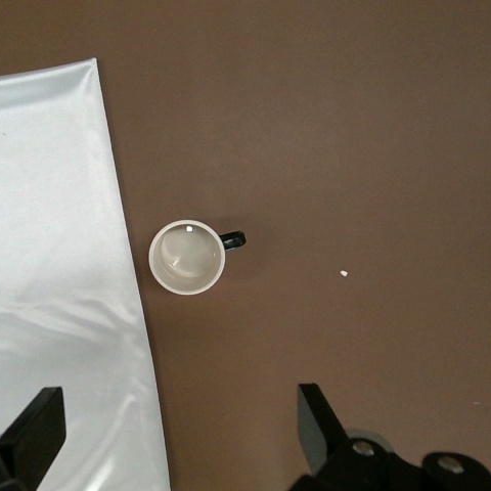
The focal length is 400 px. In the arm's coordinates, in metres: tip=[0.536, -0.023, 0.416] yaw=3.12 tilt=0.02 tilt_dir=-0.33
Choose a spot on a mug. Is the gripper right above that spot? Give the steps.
Mug: pixel (186, 251)
Where the gripper would land: (204, 257)
Gap right in the image ~ -0.025 m
Gap up in the image ~ 0.009 m
Image right, in the arm's axes = (cos(yaw), sin(yaw)) = (cos(3.12), sin(3.12)) = (-1.000, 0.022)
Image up, in the arm's axes = (-sin(yaw), cos(yaw)) = (-0.022, -1.000)
Move = gap right * image right + gap up * image up = -0.025 * (-1.000, 0.022) + 0.009 * (-0.022, -1.000) = (0.025, -0.010) m
Goal = tip + move = (0.536, -0.023) + (0.025, -0.010) = (0.561, -0.033) m
Distance to move = sqrt(0.025**2 + (-0.010)**2) = 0.027 m
Lined up (within 0.02 m)? 0.027 >= 0.02, so no
